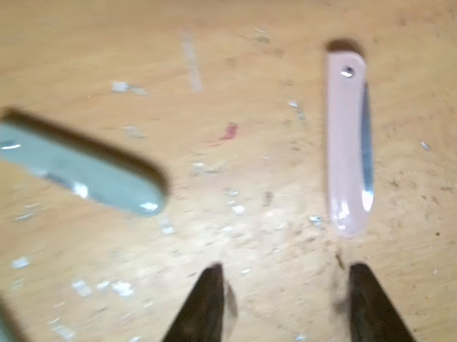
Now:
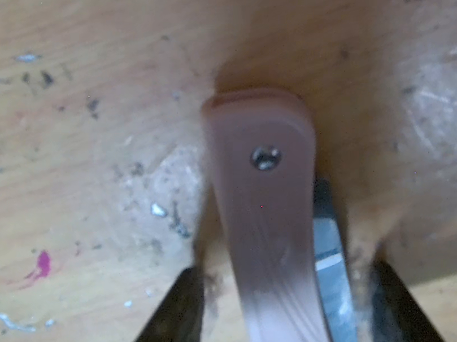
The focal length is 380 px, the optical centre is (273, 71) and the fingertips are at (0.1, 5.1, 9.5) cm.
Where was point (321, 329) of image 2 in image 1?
[359, 153]
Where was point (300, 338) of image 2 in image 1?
[349, 163]
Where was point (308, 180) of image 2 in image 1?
[362, 83]
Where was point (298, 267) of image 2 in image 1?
[353, 121]
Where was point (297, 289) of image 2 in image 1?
[351, 134]
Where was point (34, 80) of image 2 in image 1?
[260, 40]
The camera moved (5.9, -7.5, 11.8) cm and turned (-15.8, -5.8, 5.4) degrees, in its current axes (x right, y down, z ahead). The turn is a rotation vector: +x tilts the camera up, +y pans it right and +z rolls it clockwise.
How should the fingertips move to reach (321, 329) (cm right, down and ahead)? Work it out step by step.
Match in image 1: (359, 153)
Lens distortion: small
Corrected for the turn = (359, 153) rotated by (15.8, 5.8, -5.4) degrees = (401, 37)
Parallax in y = 37 - 329 = -292 px
Pixels from centre = 37 - 71 = -34 px
Depth = (focal length * move down - pixels from centre * move ahead) / parallax = (380 * (-7.5) - (-34) * 11.8) / (-292) = (-2850 - (-401.2)) / (-292) = -2448.8 / (-292) = 8.4 cm
Right of the camera ≈ 1.1 cm
Down from the camera ≈ 5.3 cm
From the fingertips = (right, down, depth) - fingertips = (1.1, 5.3, 8.4) - (0.1, 5.1, 9.5) = (1.0, 0.2, -1.1) cm
Between the fingers? yes
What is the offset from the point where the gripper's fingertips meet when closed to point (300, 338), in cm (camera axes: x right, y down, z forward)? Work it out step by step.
Match in image 1: (349, 163)
Lens distortion: small
Corrected for the turn = (349, 163) rotated by (15.8, 5.8, -5.4) degrees = (391, 48)
Parallax in y = 48 - 338 = -290 px
Pixels from centre = 48 - 71 = -23 px
Depth = (focal length * move down - pixels from centre * move ahead) / parallax = (380 * (-7.5) - (-23) * 11.8) / (-290) = (-2850 - (-271.4)) / (-290) = -2578.6 / (-290) = 8.9 cm
Right of the camera ≈ 0.6 cm
Down from the camera ≈ 5.8 cm
From the fingertips = (right, down, depth) - fingertips = (0.6, 5.8, 8.9) - (0.1, 5.1, 9.5) = (0.5, 0.7, -0.6) cm
Between the fingers? yes
